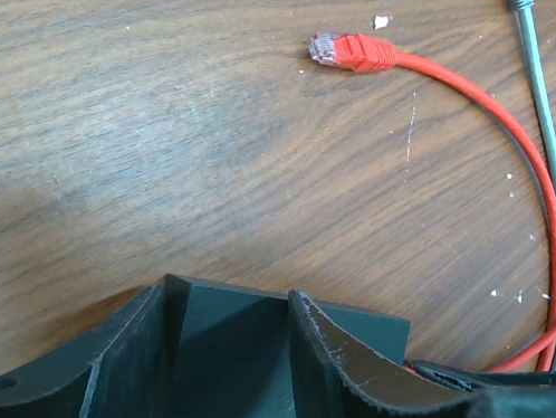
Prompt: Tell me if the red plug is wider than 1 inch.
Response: no

